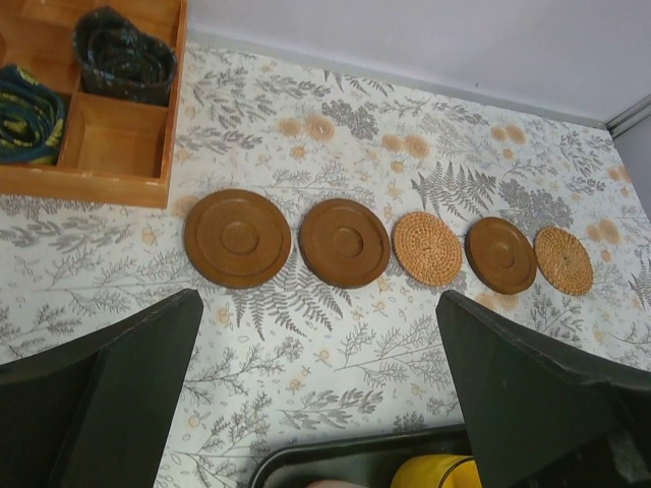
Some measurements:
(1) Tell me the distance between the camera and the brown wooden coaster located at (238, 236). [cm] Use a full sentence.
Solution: The brown wooden coaster located at (238, 236) has a depth from the camera of 41.3 centimeters.
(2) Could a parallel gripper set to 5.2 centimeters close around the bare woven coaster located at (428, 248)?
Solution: no
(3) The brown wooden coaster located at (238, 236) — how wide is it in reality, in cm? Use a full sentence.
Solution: The width across the brown wooden coaster located at (238, 236) works out to 10.7 centimeters.
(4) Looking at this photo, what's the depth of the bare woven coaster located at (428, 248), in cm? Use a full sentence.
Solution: Relative to the camera, the bare woven coaster located at (428, 248) sits at a depth of 49.2 centimeters.
